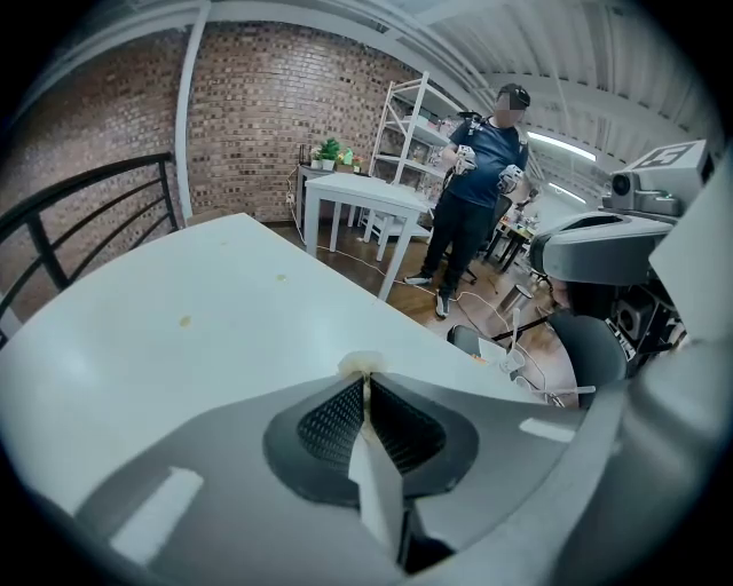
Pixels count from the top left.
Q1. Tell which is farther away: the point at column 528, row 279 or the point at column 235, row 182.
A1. the point at column 528, row 279

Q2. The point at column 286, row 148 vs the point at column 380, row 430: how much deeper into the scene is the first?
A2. 129 cm

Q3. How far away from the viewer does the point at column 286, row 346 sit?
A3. 12 cm

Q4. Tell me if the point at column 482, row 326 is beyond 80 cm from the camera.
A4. yes

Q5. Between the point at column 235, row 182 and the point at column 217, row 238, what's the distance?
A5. 190 cm

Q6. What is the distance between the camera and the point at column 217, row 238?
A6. 21 cm

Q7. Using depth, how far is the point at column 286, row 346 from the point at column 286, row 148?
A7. 208 cm

